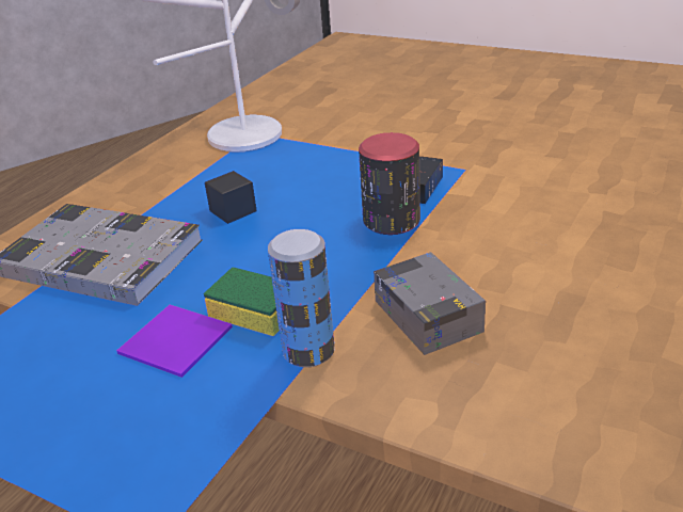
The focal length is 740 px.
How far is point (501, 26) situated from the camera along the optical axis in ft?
4.85

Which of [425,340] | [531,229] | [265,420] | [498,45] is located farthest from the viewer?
[265,420]

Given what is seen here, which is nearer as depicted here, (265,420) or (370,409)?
(370,409)

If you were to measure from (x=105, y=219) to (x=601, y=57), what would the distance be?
977 millimetres

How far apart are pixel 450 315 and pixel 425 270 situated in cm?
7.8

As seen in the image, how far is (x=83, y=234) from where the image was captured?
942mm

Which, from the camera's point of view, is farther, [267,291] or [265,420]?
[265,420]

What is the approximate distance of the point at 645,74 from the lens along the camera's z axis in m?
1.33

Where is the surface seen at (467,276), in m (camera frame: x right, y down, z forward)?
(0.145, 0.024, 0.849)

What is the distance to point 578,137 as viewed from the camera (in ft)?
3.72

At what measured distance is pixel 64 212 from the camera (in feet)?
3.26

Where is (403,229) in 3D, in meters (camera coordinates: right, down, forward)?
(0.078, -0.033, 0.929)

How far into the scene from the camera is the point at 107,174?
1137 millimetres

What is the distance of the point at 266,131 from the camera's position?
1.20 m

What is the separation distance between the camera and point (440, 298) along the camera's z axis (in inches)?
29.54

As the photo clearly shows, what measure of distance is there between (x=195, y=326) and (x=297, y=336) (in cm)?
14.2

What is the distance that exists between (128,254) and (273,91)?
23.28 inches
